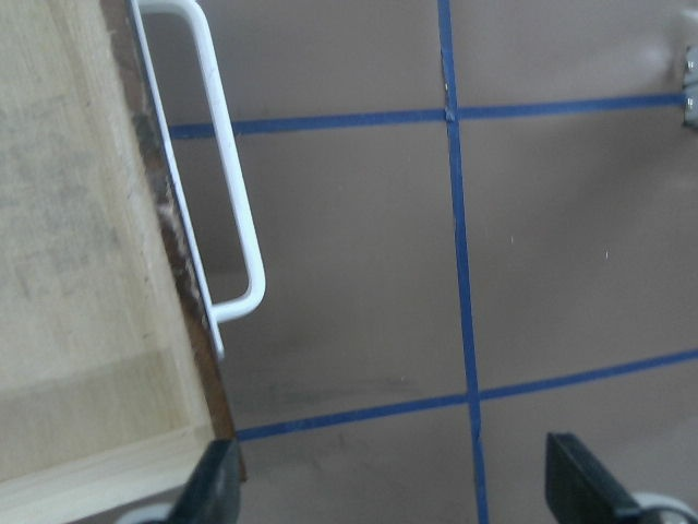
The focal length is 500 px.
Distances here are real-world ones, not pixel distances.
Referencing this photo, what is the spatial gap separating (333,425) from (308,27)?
1.039 ft

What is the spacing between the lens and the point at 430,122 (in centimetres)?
40.6

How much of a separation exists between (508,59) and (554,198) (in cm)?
12.2

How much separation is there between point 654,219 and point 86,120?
0.453 meters

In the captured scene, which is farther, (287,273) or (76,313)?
(287,273)

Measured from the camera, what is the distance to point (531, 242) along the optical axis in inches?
17.09

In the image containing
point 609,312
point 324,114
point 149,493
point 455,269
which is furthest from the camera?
point 609,312

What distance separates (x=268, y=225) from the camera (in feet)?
1.292

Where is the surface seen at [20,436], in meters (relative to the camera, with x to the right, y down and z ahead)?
(-0.179, 0.095, 0.267)

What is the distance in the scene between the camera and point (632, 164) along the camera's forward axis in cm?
44.2

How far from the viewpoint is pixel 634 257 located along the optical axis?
17.83 inches

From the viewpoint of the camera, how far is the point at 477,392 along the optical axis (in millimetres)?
441

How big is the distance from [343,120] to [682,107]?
11.97 inches

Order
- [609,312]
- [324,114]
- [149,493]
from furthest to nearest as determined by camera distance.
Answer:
[609,312], [324,114], [149,493]

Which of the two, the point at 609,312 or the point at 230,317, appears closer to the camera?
the point at 230,317

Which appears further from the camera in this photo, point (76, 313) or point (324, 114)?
point (324, 114)

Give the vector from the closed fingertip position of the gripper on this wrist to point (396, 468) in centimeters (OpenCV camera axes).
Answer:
(2.5, 12.2, 27.6)

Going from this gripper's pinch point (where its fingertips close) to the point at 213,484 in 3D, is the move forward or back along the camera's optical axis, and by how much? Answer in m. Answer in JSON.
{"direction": "back", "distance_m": 0.040}

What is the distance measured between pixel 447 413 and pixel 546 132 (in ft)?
0.834

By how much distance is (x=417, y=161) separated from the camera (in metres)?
0.408

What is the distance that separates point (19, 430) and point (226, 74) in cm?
26.6

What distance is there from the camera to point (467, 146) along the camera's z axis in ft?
1.358

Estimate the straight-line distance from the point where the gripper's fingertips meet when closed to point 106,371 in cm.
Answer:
19.0

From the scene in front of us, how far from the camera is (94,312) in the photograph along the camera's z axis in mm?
274

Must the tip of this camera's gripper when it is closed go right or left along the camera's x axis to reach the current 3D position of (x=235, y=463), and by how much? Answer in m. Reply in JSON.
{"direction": "left", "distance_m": 0.044}

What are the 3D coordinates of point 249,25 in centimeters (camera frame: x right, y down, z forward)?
(-7.9, -17.3, 37.4)

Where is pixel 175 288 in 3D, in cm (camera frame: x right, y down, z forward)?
(-8.1, 1.3, 22.6)
